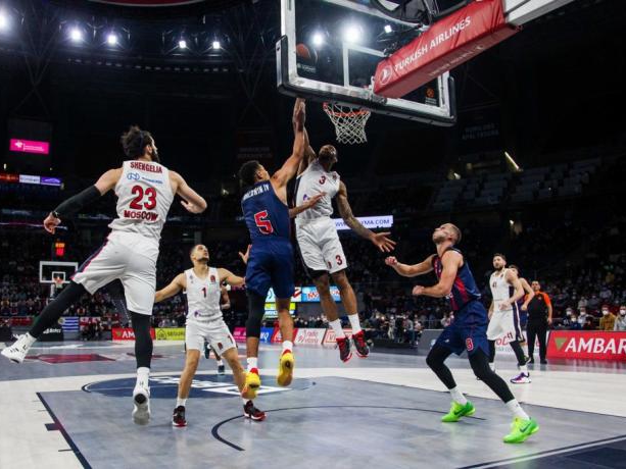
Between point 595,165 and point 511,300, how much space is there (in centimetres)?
2467

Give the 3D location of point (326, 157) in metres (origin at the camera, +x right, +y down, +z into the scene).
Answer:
(0.15, -0.87, 6.46)

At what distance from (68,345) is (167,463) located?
20500mm

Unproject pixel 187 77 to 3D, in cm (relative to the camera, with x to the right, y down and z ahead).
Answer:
(-819, -1022, 3756)

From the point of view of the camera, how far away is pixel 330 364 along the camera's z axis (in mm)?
14399

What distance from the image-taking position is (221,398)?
798 centimetres

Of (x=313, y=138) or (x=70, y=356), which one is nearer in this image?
(x=70, y=356)

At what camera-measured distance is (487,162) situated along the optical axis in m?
36.4

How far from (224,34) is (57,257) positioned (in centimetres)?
1647

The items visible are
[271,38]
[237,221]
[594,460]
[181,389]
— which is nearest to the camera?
[594,460]

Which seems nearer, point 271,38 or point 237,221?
point 271,38

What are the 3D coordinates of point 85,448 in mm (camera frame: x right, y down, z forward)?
(-1939, 1821, 4905)

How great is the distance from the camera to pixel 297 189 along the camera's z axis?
6.56 meters

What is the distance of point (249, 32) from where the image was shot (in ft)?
103

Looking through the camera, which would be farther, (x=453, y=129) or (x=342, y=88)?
(x=453, y=129)

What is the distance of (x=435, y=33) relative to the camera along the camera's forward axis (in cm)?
891

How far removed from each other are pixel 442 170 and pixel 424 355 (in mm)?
21697

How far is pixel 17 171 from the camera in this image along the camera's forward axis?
34.6 metres

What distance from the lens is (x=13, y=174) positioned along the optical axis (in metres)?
34.4

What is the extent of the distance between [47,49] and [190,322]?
95.9 feet

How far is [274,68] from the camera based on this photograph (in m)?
35.8

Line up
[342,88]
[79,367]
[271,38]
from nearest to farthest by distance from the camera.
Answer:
[342,88] < [79,367] < [271,38]

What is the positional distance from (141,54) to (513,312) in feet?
96.0
